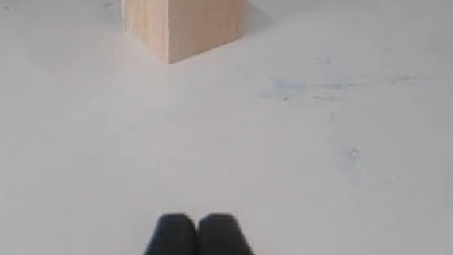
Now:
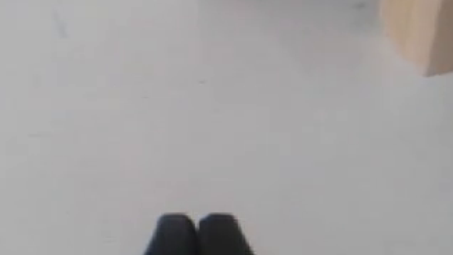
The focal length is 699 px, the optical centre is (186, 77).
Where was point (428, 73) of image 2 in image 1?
[169, 61]
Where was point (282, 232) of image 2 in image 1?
[35, 245]
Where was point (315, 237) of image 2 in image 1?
[68, 242]
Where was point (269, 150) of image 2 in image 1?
[20, 163]
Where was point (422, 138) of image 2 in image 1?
[168, 125]
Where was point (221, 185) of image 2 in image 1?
out of view
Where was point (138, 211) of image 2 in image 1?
out of view
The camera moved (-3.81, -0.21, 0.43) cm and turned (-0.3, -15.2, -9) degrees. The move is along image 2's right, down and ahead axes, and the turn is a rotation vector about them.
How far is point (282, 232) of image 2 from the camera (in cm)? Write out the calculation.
Same point in image 1: (35, 245)
Lens distortion: small
With the camera's turn undone = (35, 245) rotated by (0.3, 15.2, 9) degrees = (199, 226)
Parallax in x = 199 − 282 = -83 px
Pixels from centre = 199 − 186 = 13 px
Depth = (focal length × move right − pixels from centre × move ahead) ÷ parallax = (699 × (-3.81) − 13 × 0.43) ÷ (-83) = (-2663.19 − 5.59) ÷ (-83) = -2668.78 ÷ (-83) = 32.2 cm
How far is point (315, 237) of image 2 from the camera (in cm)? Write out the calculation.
Same point in image 1: (68, 242)
Lens distortion: small
With the camera's turn undone = (68, 242) rotated by (0.3, 15.2, 9) degrees = (230, 230)
Parallax in x = 230 − 315 = -85 px
Pixels from centre = 230 − 186 = 44 px
Depth = (focal length × move right − pixels from centre × move ahead) ÷ parallax = (699 × (-3.81) − 44 × 0.43) ÷ (-85) = (-2663.19 − 18.92) ÷ (-85) = -2682.11 ÷ (-85) = 31.6 cm
